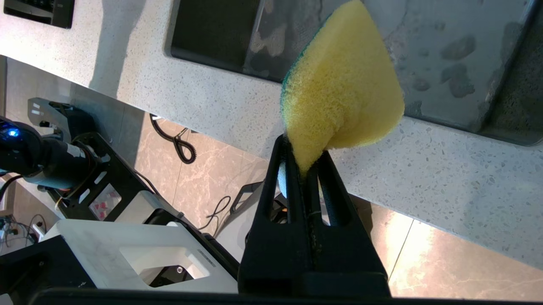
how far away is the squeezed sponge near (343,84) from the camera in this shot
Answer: 11.4 cm or so.
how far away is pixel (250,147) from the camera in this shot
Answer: 37.9 cm or so.
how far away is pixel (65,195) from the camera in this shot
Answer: 53.2 cm or so.
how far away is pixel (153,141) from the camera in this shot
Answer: 176.5 cm or so.
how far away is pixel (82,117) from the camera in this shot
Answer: 193.7 cm or so.
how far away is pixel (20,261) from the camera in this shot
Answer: 21.5 cm or so.
